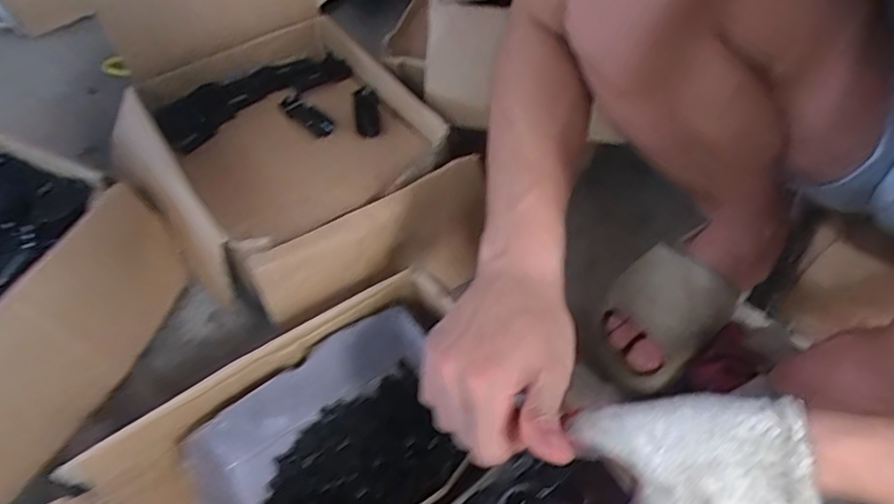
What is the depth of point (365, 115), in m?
0.70
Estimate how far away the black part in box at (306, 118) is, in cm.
71.8
